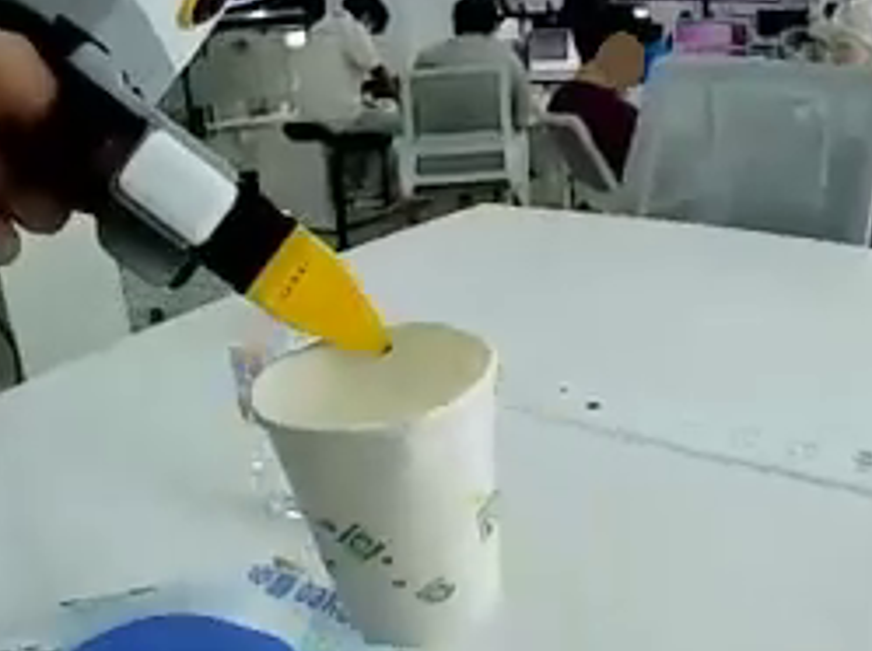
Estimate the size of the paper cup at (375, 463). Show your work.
True size ≈ 8.5 cm
Opposite edges: (374, 359), (379, 639)
Size in pixels = √((379 − 374)² + (639 − 359)²) = 280 px
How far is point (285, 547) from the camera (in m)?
0.410
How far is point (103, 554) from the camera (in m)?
0.406
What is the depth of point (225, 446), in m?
0.529
